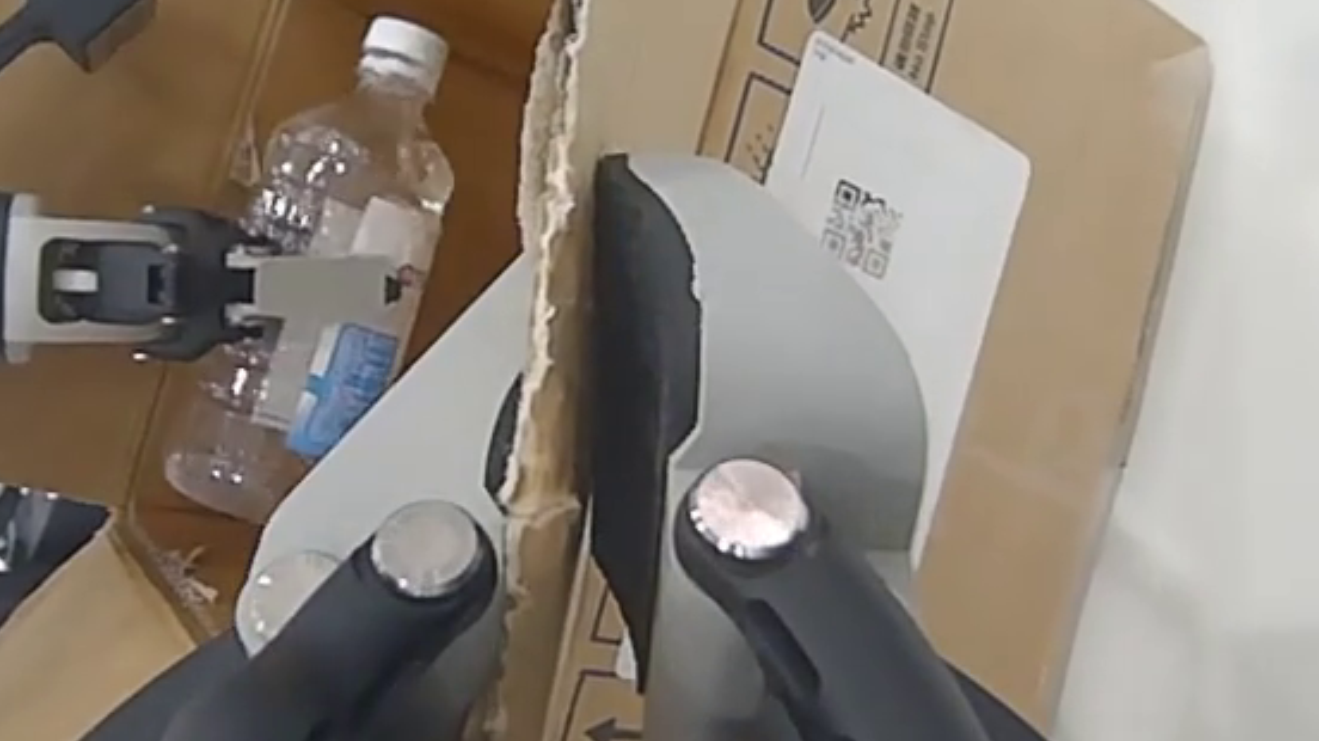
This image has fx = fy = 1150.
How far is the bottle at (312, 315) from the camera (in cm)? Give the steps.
Real size ≈ 19.2 cm
Opposite edges: (247, 517), (409, 22)
Size in the image = √((409 − 247)² + (517 − 22)²) = 521 px
Distance from the camera = focal length × real size / size in the image = 1150 × 19.2 / 521 = 42.4 cm
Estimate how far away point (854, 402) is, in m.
0.096
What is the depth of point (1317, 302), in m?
0.268
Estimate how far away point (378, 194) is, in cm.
39.7
